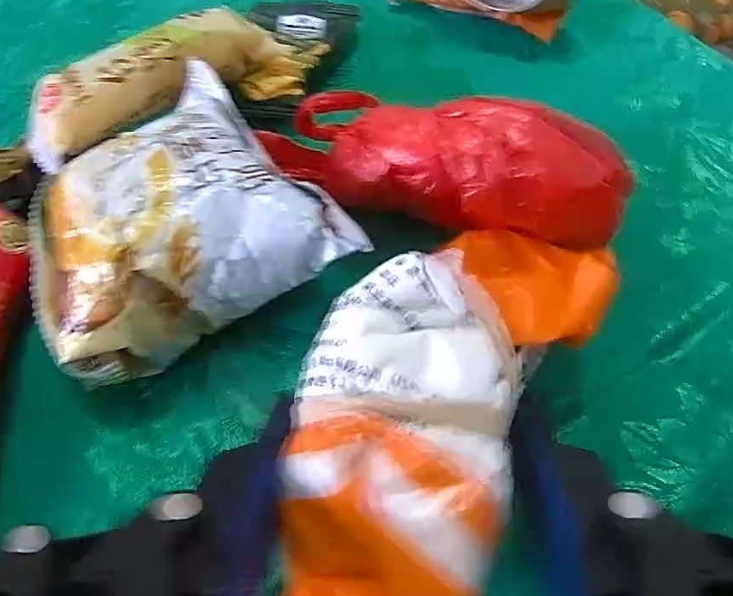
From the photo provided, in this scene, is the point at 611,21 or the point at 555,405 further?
the point at 611,21

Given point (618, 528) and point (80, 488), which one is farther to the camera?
point (80, 488)

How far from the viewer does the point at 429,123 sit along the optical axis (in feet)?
0.417

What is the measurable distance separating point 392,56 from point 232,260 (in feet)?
0.489

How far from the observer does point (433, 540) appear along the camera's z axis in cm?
7.9

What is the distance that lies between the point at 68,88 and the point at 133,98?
0.078ft

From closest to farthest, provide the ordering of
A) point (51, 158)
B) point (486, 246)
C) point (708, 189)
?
point (486, 246) → point (51, 158) → point (708, 189)

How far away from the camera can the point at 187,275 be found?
110 millimetres

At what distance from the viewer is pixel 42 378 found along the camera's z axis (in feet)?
0.428

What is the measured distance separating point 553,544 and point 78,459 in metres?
0.113

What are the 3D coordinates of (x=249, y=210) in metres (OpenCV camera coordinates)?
(-0.026, -0.019, 0.112)

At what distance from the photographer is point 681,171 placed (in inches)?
6.64

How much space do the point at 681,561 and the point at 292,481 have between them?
0.210ft

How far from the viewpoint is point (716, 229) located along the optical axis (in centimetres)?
15.2

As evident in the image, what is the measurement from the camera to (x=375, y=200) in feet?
0.428

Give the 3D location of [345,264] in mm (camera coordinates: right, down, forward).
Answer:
(-6, -9, 148)

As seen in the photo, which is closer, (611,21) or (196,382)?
(196,382)

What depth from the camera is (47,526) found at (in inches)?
4.23

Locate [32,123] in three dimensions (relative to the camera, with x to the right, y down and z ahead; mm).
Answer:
(-114, -57, 144)

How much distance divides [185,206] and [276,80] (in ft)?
0.305

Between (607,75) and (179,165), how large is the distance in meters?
0.192

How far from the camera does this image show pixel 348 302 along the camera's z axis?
0.106m

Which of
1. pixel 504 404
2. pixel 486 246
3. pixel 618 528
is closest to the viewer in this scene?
pixel 618 528
